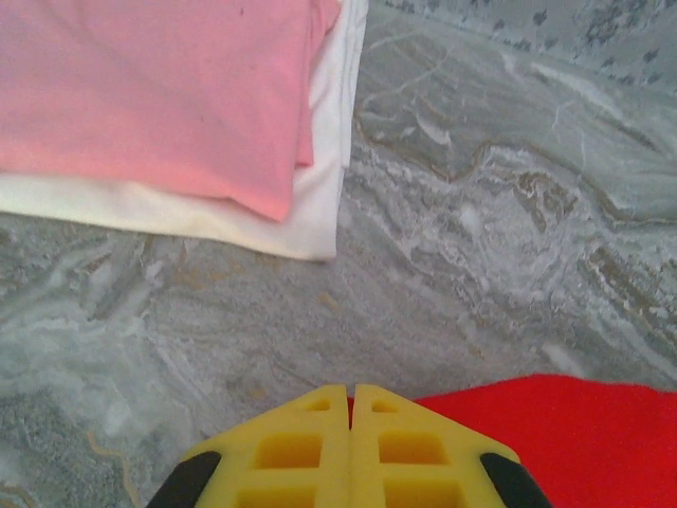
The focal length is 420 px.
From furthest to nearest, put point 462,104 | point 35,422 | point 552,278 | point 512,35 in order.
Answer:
1. point 512,35
2. point 462,104
3. point 552,278
4. point 35,422

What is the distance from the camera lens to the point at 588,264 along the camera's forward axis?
0.30 metres

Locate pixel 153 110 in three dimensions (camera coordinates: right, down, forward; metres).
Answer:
(-0.097, -0.074, 0.211)

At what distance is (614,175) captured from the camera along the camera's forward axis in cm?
33.3

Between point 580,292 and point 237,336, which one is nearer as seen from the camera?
point 237,336

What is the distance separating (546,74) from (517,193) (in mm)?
130

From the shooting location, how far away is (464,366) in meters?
0.25

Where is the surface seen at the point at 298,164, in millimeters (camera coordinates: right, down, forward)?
(-26, -53, 245)

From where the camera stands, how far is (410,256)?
0.865ft

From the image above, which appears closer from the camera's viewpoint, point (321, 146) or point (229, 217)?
point (229, 217)

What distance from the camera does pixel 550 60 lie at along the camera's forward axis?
1.185ft

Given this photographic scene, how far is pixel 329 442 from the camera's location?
66 millimetres

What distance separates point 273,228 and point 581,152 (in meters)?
0.26

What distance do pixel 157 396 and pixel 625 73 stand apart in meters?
0.48

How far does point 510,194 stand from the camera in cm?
30.0

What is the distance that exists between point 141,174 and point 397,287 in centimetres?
15.4

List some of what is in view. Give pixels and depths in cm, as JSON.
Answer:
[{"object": "flat white sheet", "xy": [317, 212], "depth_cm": 24.4}, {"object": "pink t-shirt", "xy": [148, 95], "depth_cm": 21.4}]

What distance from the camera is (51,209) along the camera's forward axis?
209 mm
